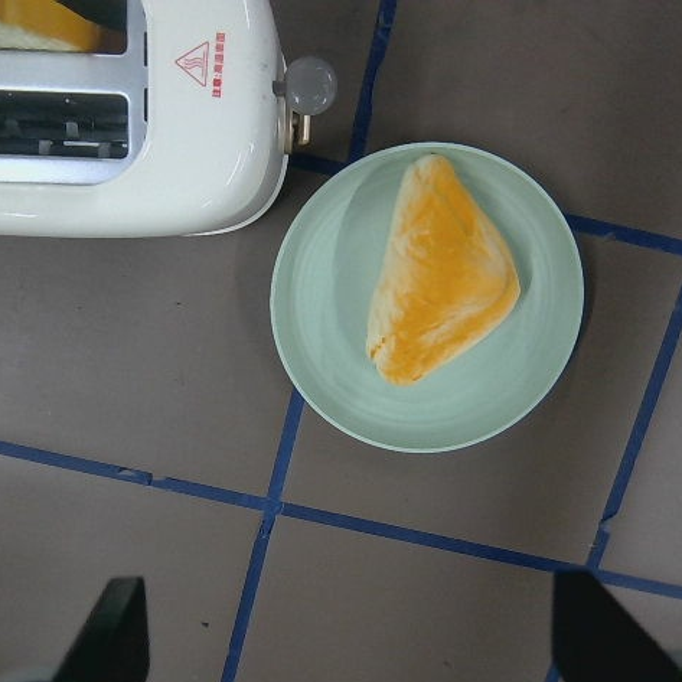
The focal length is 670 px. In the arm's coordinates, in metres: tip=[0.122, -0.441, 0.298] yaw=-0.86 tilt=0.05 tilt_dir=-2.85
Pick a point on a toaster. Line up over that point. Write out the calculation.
Toaster: pixel (166, 133)
Going straight down, the gripper lands at: (323, 372)
Gap right in the picture ≈ -0.067 m
Gap up in the picture ≈ 0.131 m
Picture right, in the arm's axes = (cos(yaw), sin(yaw)) = (cos(-0.86), sin(-0.86)) = (0.652, -0.758)
Picture up, in the arm's axes = (-sin(yaw), cos(yaw)) = (0.758, 0.652)
Move = gap right × picture right + gap up × picture up = -0.067 × (0.652, -0.758) + 0.131 × (0.758, 0.652) = (0.056, 0.136) m
New position = tip + move = (0.122, -0.441) + (0.056, 0.136) = (0.178, -0.305) m
Length of the move = √(0.056² + 0.136²) = 0.147 m
Lined up before moving (within 0.02 m)? 0.147 ≥ 0.02, so no
